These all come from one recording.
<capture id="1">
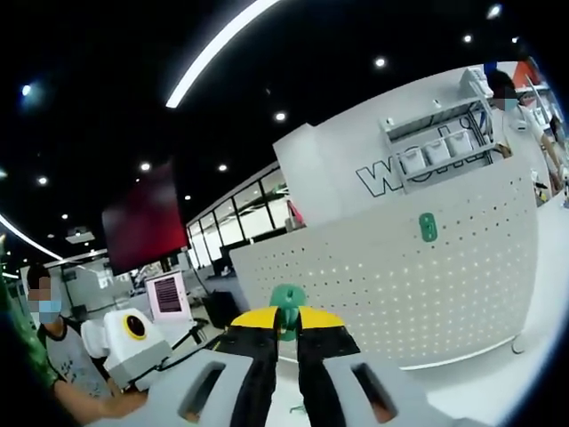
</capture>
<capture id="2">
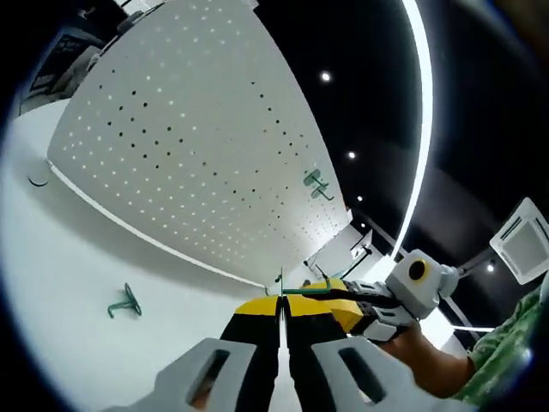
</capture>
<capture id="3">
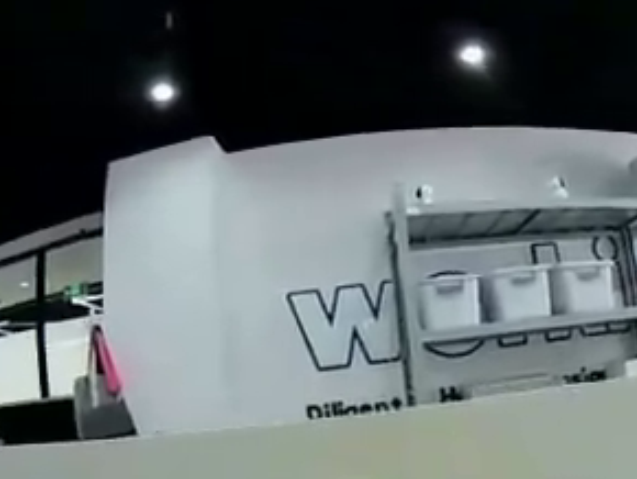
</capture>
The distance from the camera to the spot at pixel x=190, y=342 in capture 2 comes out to 184 mm.
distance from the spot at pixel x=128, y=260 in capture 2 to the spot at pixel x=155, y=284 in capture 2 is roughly 57 mm
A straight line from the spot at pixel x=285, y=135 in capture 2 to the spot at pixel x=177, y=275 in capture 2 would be 314 mm long.
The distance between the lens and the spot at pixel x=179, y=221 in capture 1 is 580 mm.
